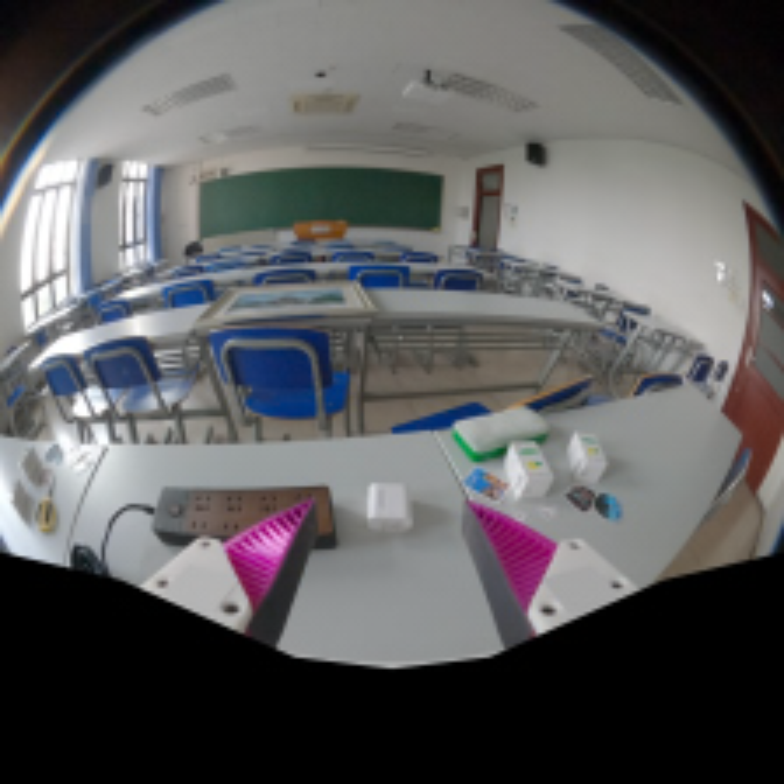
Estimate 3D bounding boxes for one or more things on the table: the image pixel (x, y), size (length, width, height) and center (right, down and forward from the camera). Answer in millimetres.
1. small white box: [386, 502]; [49, 48, 26]; [-3, 136, 340] mm

